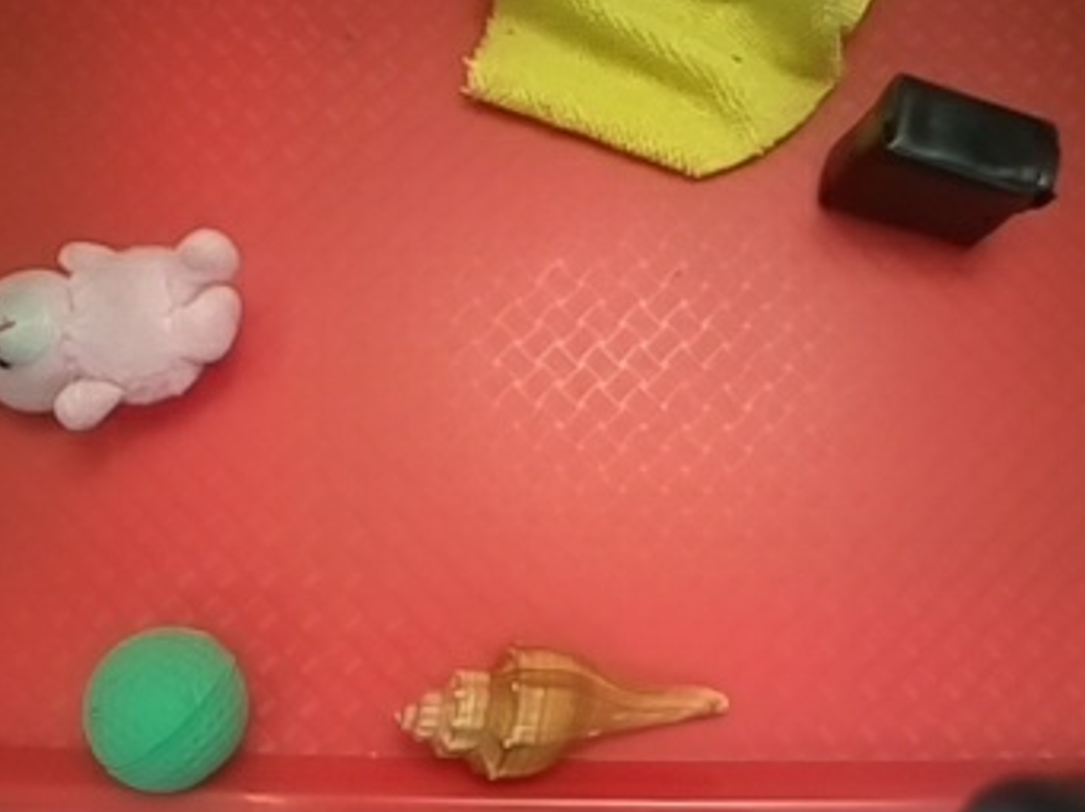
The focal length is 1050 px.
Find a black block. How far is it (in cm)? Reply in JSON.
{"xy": [943, 163], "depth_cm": 26.5}
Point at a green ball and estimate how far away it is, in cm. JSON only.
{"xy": [167, 702], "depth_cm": 25.2}
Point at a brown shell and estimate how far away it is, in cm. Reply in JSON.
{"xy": [542, 711], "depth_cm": 25.7}
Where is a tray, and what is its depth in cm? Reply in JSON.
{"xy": [634, 463], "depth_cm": 29.0}
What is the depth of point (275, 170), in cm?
29.7
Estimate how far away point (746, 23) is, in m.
0.29
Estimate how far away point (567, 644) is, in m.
0.28
